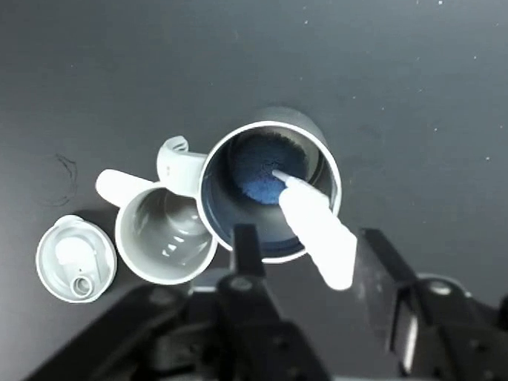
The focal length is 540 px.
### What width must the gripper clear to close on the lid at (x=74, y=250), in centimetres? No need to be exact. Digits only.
9

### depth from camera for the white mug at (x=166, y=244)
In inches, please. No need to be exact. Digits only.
21

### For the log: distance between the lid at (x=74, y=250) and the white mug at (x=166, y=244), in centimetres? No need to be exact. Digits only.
11

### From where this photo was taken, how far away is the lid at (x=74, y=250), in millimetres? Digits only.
579

